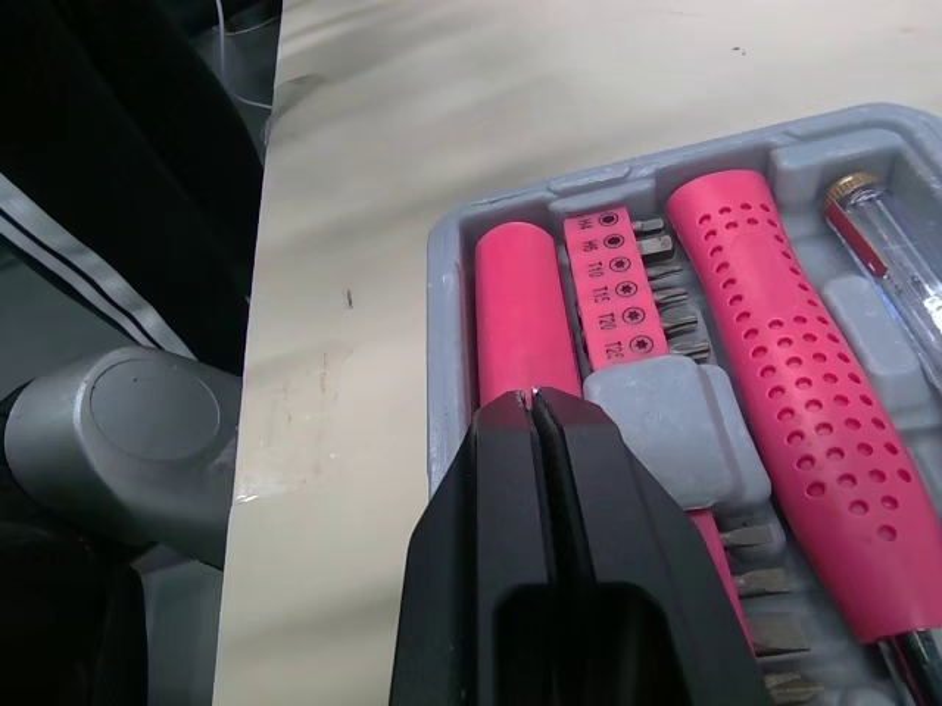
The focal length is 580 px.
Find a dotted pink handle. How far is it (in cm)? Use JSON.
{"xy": [780, 369], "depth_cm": 10.5}
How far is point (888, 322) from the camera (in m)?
0.11
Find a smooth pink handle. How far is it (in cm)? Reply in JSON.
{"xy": [523, 315], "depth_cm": 12.9}
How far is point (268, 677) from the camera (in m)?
0.12
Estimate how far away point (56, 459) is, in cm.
24.9
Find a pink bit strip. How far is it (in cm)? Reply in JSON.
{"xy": [626, 287], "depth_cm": 13.0}
